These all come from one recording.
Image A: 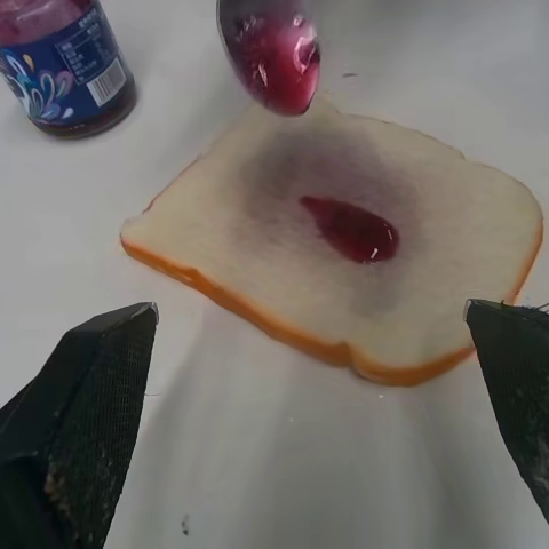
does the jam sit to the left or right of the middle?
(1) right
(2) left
1
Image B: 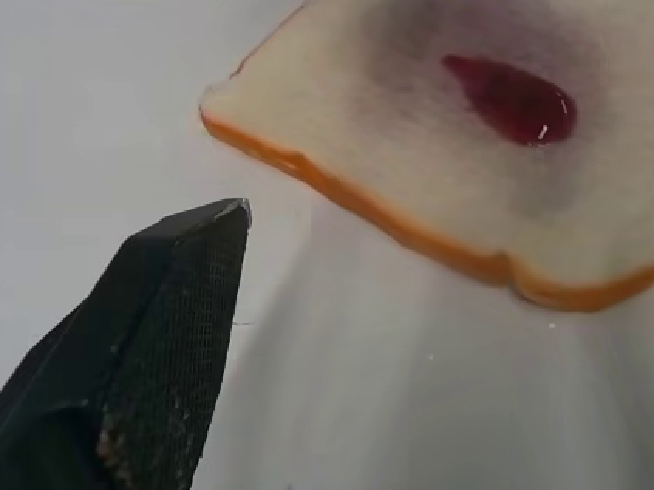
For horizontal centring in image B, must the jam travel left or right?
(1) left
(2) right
1
